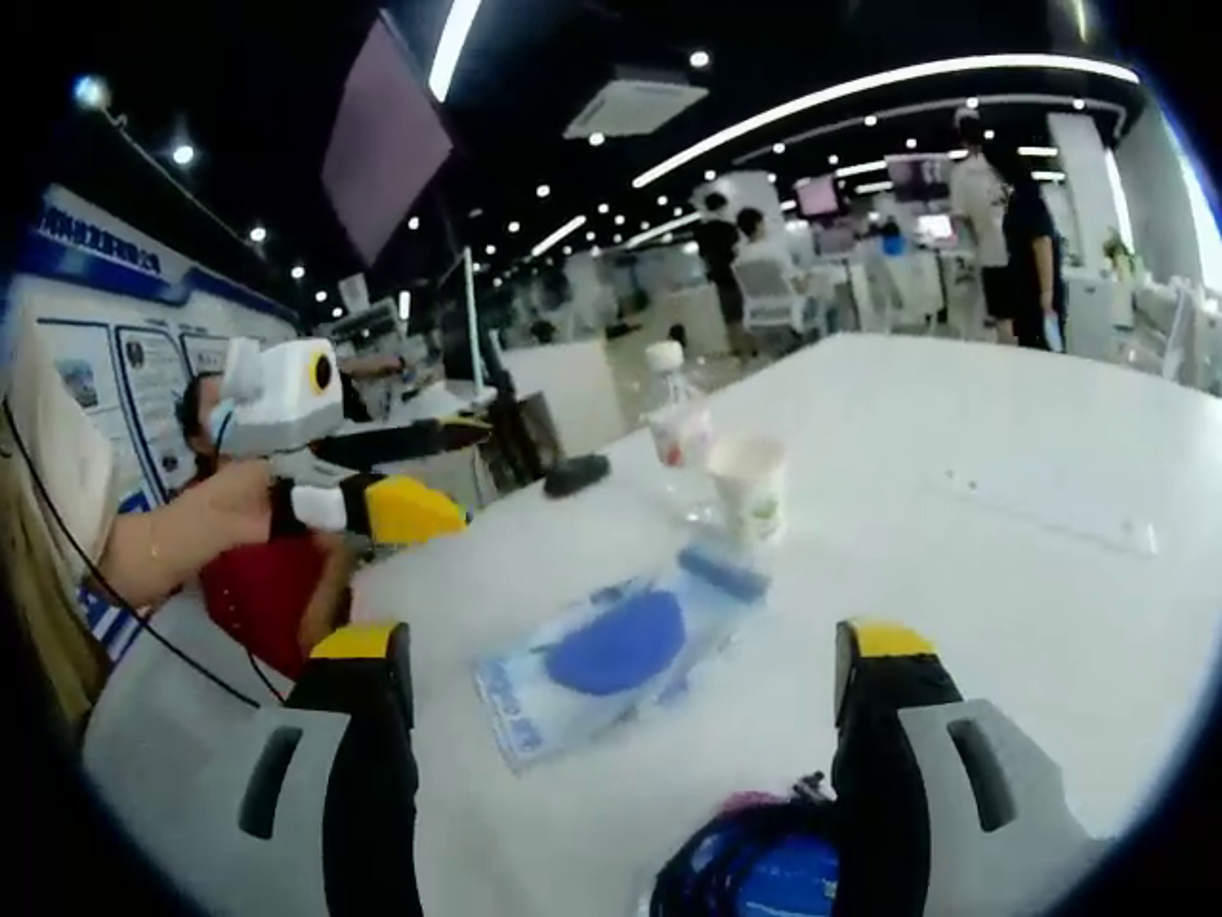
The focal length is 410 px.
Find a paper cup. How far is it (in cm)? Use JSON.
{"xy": [745, 463], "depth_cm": 32.3}
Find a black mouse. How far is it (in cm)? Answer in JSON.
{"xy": [575, 472], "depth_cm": 54.9}
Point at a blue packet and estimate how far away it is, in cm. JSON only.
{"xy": [621, 650], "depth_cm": 26.1}
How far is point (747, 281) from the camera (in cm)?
256.2
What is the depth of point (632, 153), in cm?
362.8
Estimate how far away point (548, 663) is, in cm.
26.6
